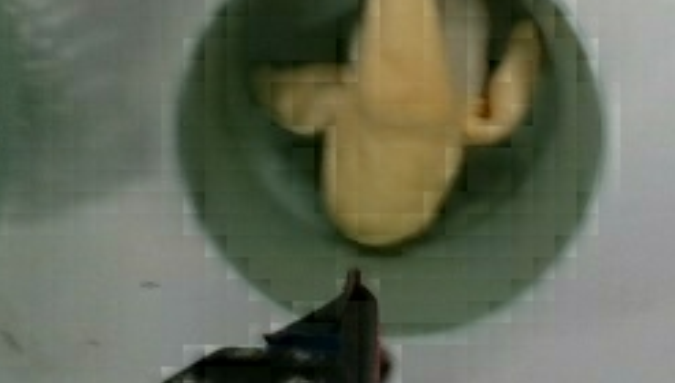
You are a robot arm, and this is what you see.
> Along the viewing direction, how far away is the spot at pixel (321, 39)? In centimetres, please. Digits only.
30.0
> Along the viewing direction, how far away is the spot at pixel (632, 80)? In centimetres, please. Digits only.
29.5
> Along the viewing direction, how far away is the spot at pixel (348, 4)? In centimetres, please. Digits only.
29.4
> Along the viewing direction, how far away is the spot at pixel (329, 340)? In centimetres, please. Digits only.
13.3
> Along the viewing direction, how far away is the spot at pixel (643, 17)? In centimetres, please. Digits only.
29.2
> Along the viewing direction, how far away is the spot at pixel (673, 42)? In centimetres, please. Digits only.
29.2
